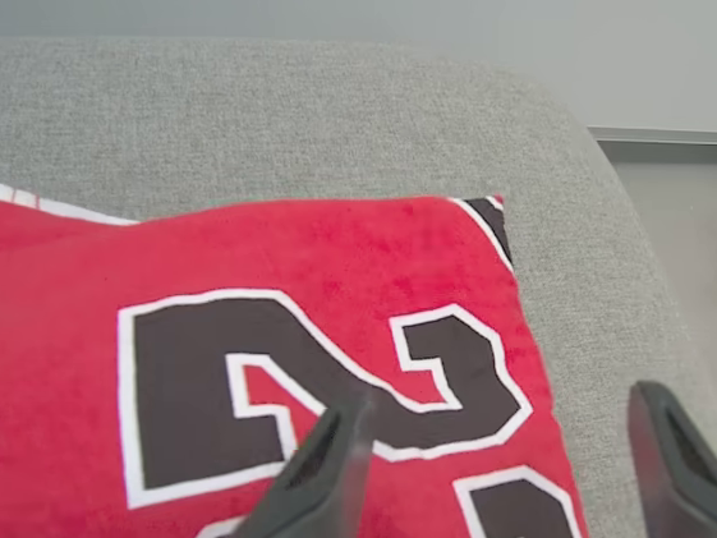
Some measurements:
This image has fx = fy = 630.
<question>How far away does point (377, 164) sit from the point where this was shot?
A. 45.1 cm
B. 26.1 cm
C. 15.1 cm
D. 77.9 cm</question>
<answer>B.</answer>
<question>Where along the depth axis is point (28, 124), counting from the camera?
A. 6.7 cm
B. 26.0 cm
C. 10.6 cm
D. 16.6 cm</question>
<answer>B.</answer>
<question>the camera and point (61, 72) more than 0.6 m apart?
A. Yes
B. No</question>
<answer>B.</answer>
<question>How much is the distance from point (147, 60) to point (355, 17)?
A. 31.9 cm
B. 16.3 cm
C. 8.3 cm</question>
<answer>A.</answer>
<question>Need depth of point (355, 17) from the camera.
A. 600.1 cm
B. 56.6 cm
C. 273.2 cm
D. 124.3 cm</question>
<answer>B.</answer>
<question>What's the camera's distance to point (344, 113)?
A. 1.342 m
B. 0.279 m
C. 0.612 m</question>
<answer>B.</answer>
